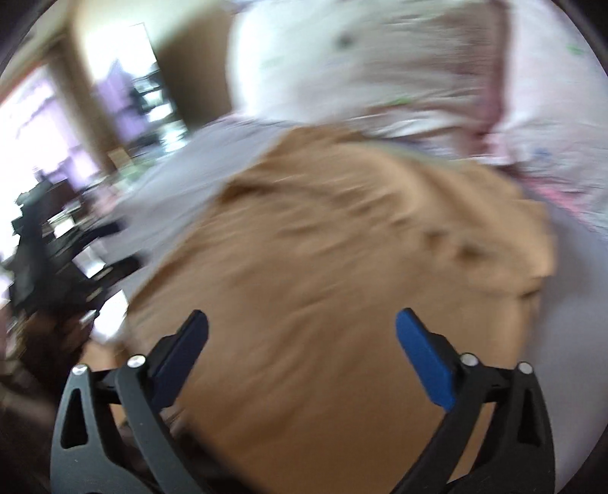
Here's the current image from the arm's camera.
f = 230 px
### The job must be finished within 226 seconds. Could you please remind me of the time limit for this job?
226 seconds

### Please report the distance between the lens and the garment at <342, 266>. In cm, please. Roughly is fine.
approximately 18 centimetres

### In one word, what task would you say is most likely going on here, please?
Folding

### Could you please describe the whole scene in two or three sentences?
A large piece of brown fabric lies across a bed with a greyish cover, and pale pillows sit at the back. Two dark gripper fingers with blue tips are at the bottom of the view, and another dark gripper is blurred at the left. A bright window with purple curtains is in the background.

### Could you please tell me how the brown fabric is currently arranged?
Mostly spread out, with some wrinkles

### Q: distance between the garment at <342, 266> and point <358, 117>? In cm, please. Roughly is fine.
approximately 24 centimetres

